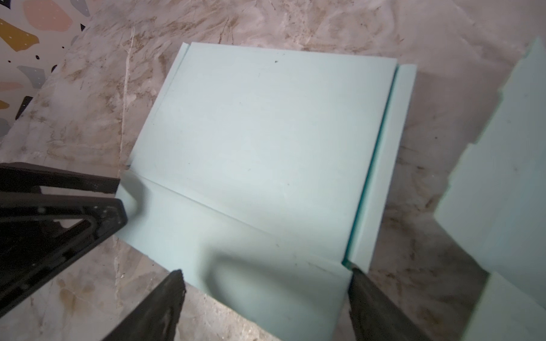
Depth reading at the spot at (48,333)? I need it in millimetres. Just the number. 187
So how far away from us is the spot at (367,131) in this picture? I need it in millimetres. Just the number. 104
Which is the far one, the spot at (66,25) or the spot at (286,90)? spot at (66,25)
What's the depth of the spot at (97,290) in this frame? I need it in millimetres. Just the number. 182
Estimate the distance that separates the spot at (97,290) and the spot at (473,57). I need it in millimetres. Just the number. 340
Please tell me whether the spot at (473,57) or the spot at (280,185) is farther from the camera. spot at (473,57)
